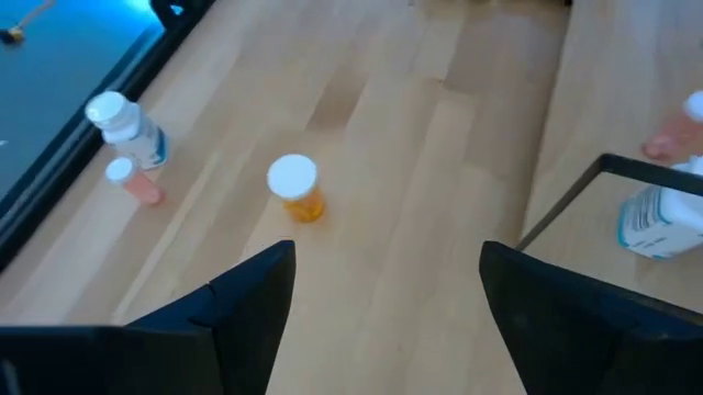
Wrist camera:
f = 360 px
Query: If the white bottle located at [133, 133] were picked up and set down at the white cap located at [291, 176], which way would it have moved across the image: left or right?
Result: right
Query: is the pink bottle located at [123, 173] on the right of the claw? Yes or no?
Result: no
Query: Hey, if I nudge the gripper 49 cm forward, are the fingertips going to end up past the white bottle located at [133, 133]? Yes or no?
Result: yes
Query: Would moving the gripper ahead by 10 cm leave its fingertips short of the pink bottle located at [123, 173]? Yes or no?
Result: yes
